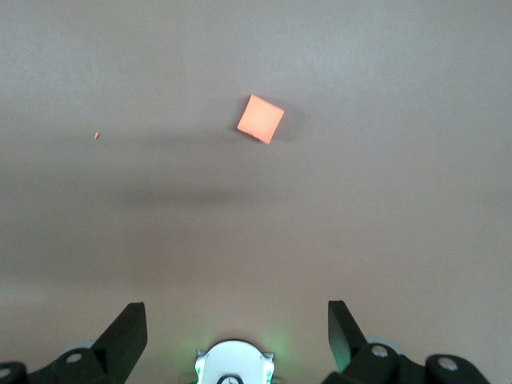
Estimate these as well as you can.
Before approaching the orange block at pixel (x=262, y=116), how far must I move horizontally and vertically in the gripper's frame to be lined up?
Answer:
The gripper should go 2.1 cm right and 14.8 cm up.
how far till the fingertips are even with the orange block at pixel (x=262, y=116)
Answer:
Close to 39.2 cm.
